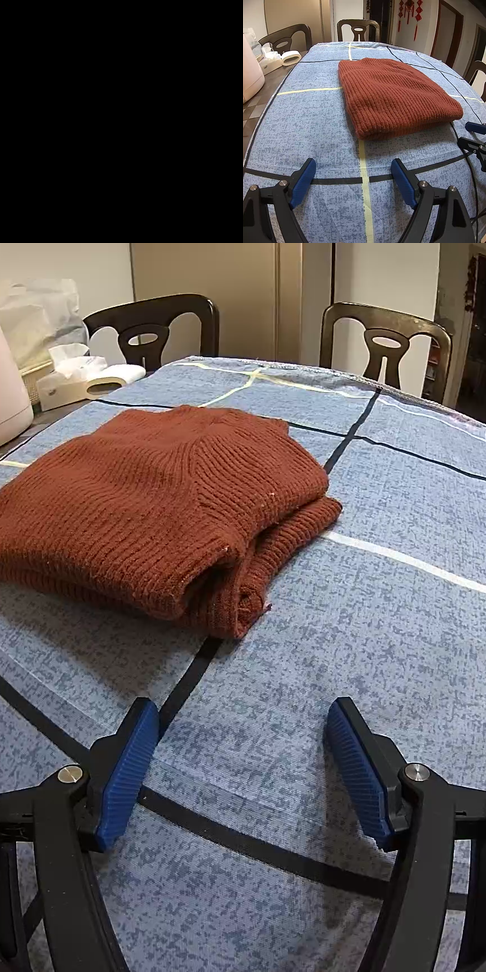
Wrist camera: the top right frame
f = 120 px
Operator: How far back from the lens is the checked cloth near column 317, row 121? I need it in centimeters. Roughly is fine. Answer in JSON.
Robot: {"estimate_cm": 14}
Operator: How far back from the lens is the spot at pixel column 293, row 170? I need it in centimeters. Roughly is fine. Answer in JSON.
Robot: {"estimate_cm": 10}
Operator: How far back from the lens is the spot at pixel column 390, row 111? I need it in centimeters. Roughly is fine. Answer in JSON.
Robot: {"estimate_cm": 12}
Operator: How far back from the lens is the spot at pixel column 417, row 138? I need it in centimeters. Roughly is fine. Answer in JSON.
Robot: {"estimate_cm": 14}
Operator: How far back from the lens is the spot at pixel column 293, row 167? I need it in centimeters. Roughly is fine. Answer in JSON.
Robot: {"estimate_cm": 10}
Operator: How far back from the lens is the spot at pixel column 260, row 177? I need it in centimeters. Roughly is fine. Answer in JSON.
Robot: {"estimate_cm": 8}
